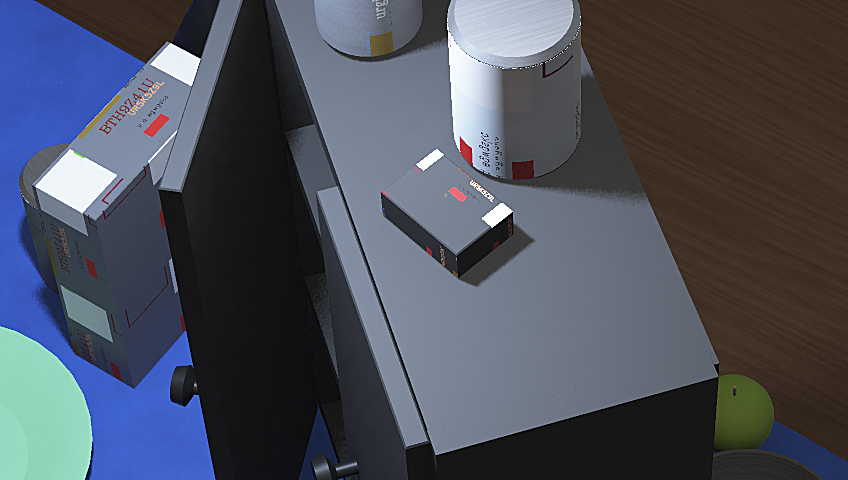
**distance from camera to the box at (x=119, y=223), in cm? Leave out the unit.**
206

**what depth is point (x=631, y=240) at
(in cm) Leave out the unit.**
163

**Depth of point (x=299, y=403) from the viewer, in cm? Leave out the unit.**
211

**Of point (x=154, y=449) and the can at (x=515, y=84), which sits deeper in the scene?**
point (x=154, y=449)

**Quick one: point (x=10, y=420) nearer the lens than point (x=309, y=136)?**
No.

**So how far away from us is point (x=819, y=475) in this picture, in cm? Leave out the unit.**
213

